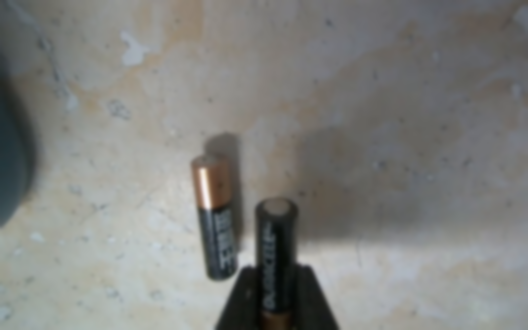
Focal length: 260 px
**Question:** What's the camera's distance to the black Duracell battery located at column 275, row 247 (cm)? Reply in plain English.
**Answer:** The image puts the black Duracell battery located at column 275, row 247 at a depth of 7.9cm.

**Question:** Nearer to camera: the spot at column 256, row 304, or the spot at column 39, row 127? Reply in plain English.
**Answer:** Of the spot at column 256, row 304 and the spot at column 39, row 127, the one in front from the camera's view is the spot at column 256, row 304.

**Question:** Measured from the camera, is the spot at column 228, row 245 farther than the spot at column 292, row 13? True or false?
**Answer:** true

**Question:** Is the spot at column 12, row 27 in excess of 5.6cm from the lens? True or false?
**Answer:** true

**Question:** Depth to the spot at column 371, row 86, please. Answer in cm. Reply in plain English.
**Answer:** The spot at column 371, row 86 lies at roughly 9.1cm from the camera.

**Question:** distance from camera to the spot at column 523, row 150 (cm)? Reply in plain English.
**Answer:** The spot at column 523, row 150 lies at roughly 9.4cm from the camera.

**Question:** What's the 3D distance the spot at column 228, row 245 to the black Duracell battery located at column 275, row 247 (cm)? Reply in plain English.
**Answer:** Measured point to point, the spot at column 228, row 245 and the black Duracell battery located at column 275, row 247 are 3.4cm apart.

